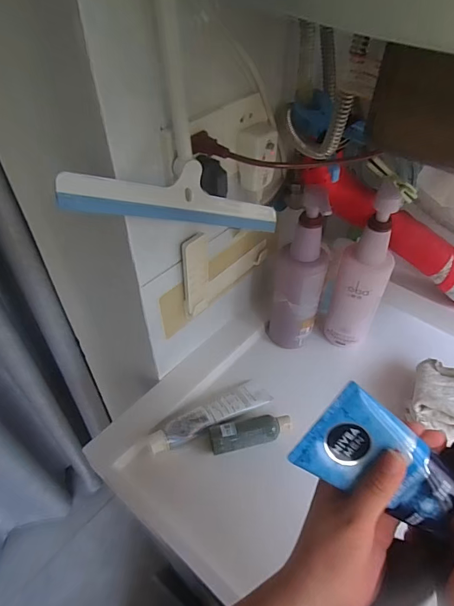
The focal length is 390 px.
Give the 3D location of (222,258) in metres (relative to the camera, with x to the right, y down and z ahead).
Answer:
(-0.006, -0.066, 0.572)

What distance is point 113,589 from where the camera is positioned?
1.09m

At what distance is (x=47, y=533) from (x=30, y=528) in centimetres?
5.0

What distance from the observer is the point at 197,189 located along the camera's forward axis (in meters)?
0.42

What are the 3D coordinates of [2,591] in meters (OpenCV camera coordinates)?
(-0.580, 0.744, 1.008)

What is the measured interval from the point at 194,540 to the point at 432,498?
31.6cm

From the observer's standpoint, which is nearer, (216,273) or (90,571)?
(216,273)

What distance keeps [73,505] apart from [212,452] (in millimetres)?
853

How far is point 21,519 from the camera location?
1.10m

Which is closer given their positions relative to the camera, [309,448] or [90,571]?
[309,448]

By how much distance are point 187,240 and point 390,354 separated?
448 mm

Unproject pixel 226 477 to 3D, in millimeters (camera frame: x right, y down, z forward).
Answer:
(-1, 229, 513)

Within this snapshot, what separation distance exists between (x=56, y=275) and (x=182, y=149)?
0.42 meters

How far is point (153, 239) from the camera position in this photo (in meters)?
0.46

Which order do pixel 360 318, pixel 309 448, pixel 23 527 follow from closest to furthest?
pixel 309 448 → pixel 360 318 → pixel 23 527

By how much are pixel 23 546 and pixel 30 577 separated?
0.08 metres

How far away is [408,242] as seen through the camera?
60.6cm

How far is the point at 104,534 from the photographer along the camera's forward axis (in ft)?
3.77

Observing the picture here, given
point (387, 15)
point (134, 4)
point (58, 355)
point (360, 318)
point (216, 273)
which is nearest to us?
point (387, 15)

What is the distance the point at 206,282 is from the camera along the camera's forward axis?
56.0 centimetres

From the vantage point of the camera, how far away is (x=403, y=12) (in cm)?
17.3

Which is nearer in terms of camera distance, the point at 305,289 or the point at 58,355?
the point at 305,289

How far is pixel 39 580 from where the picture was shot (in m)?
1.04
